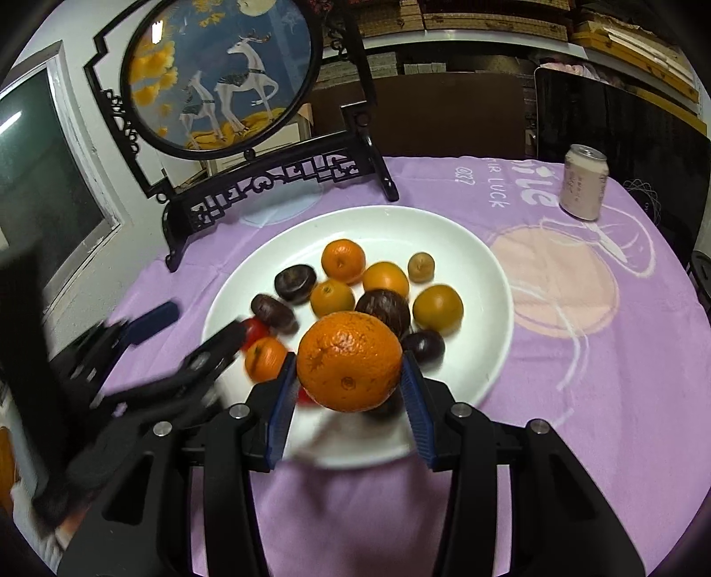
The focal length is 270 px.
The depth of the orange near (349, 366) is 10 centimeters.
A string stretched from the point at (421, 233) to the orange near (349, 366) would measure 20 centimeters.
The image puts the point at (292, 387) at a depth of 10 centimeters.
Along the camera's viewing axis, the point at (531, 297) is 20 centimeters out.
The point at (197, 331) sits 27 centimeters from the camera.
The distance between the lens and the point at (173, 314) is 18 centimeters.
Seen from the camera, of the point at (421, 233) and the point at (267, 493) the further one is the point at (421, 233).
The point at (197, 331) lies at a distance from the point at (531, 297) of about 34 centimeters.
